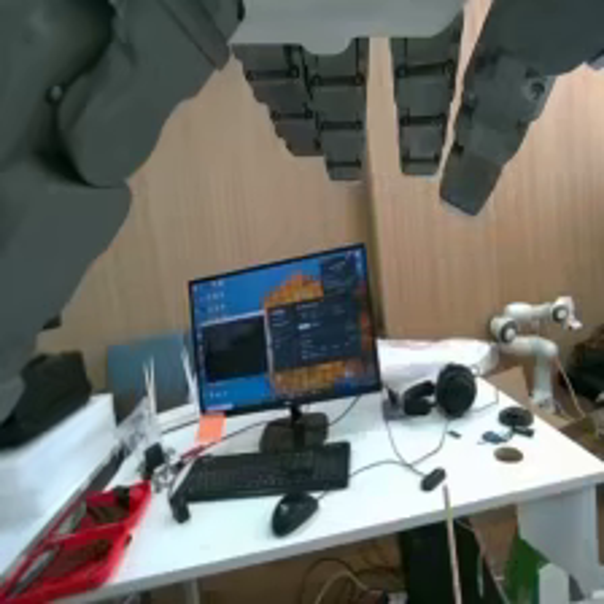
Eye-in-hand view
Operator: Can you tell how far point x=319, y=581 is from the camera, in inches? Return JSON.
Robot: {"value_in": 65.5}
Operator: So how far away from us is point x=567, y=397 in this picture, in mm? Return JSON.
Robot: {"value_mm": 2708}
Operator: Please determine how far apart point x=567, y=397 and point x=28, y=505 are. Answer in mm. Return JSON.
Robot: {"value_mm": 3188}
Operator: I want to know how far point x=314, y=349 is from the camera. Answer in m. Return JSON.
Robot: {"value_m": 1.081}
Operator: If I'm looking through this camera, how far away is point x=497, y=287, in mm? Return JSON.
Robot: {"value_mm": 2664}
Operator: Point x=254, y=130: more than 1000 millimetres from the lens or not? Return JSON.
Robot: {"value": true}
